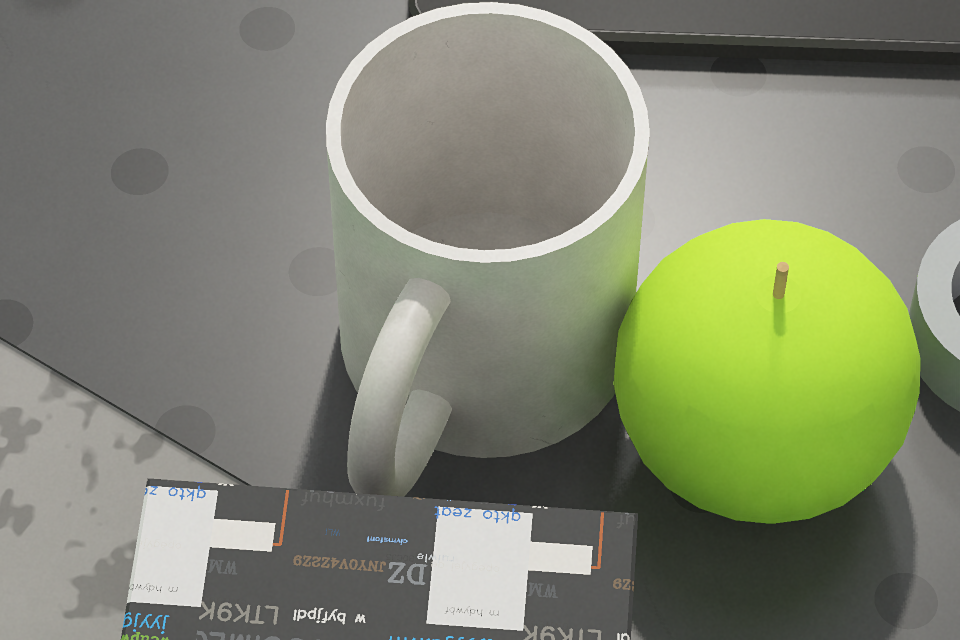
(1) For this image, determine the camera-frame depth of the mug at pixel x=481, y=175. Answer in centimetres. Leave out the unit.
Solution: 67.4
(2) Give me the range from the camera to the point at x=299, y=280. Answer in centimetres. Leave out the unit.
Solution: 68.1
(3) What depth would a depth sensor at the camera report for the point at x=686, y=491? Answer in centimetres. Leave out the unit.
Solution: 62.1
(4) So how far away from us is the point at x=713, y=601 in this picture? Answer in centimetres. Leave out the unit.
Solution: 63.5
